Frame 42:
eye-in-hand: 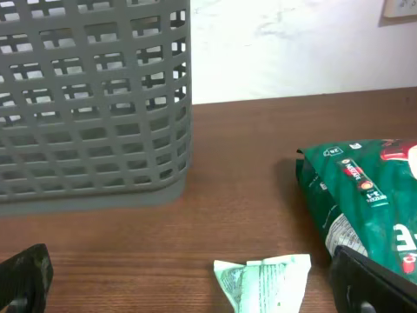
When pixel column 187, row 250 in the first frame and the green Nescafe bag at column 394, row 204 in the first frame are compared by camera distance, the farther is pixel column 187, row 250 in the first frame.
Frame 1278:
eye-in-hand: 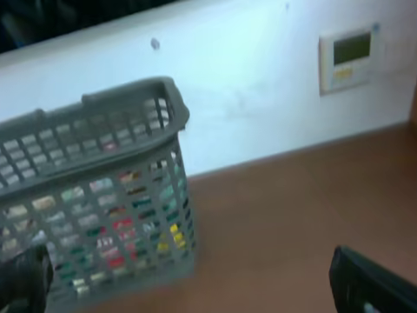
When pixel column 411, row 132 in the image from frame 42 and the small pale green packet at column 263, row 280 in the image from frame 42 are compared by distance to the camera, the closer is the small pale green packet at column 263, row 280 in the image from frame 42.
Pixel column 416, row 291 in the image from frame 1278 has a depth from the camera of 0.067 m.
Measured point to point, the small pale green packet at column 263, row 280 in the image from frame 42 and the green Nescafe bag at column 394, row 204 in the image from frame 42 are 0.125 m apart.
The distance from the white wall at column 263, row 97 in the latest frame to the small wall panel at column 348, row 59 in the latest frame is 0.197 m.
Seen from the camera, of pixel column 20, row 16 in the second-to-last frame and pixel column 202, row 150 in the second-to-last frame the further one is pixel column 202, row 150 in the second-to-last frame.
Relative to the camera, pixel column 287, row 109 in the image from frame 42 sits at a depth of 0.563 m.
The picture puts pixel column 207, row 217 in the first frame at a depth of 0.340 m.
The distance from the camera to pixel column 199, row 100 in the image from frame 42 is 0.613 m.
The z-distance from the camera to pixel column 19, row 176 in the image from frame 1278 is 0.560 m.
